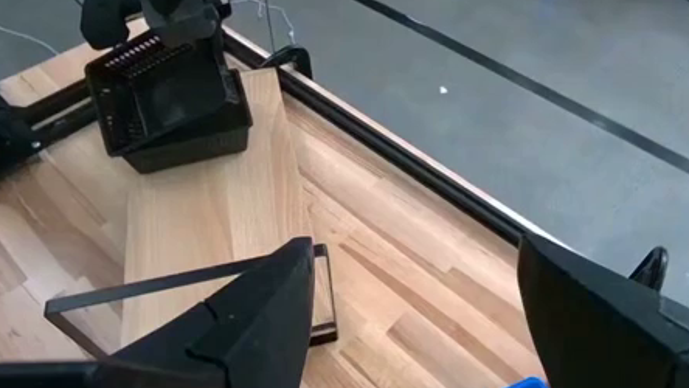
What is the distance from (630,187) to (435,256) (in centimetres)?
151.7

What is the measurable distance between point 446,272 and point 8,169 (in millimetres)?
579

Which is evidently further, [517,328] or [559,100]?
[559,100]

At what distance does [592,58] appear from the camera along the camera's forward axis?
2236mm

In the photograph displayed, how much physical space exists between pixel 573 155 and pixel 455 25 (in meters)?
0.913

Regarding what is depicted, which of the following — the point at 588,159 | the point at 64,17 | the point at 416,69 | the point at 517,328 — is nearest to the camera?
the point at 517,328

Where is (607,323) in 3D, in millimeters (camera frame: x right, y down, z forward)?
(38, 19, 72)

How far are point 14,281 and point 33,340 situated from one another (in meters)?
0.083

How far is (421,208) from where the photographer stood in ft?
2.068

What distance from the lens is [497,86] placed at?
210.4 centimetres

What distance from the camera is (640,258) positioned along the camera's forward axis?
1.591 metres

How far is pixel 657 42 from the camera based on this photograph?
7.597ft

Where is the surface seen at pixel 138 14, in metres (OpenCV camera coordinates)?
(-0.197, -0.173, 0.488)

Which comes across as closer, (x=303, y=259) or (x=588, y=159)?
(x=303, y=259)

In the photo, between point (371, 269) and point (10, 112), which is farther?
point (10, 112)

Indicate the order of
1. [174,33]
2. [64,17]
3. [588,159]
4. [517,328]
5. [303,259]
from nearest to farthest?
[303,259] → [174,33] → [517,328] → [588,159] → [64,17]

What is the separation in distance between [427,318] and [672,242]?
148.4 cm

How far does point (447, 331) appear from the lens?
0.533 m

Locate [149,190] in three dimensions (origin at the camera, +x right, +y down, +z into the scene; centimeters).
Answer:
(-22.6, -0.5, 60.2)

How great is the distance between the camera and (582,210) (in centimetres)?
170.6

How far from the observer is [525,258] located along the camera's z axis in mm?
102

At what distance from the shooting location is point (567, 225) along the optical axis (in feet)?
5.456

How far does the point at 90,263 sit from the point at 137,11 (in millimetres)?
292
